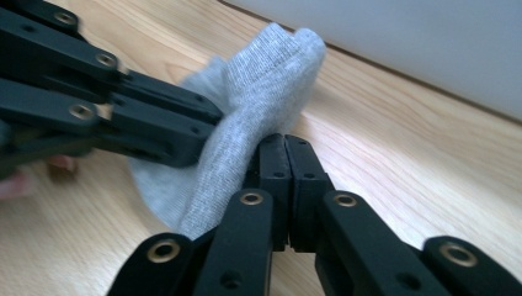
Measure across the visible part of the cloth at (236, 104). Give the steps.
True span ≈ 8.0 cm
Edges: (155, 212), (290, 34)
Span in pixels = sqrt((290 - 155)^2 + (212 - 34)^2) = 223 px
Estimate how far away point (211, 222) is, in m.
0.083
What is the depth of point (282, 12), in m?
0.162
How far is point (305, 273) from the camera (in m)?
0.102
